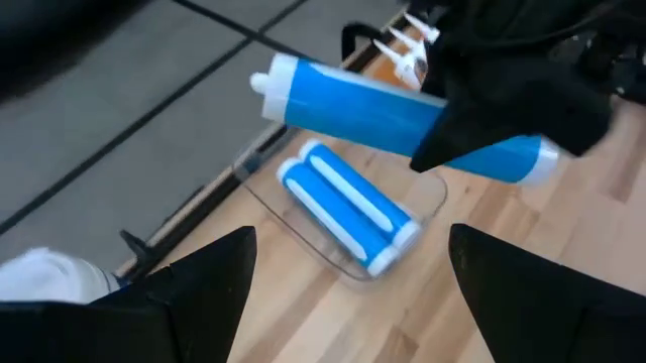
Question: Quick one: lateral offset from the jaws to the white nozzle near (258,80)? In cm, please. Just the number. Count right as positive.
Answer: -5.9

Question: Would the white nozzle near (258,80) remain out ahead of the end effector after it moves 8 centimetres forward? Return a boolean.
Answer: True

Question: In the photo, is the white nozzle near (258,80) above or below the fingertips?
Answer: Above

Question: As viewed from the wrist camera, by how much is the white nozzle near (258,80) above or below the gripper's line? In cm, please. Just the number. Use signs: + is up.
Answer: 4.6

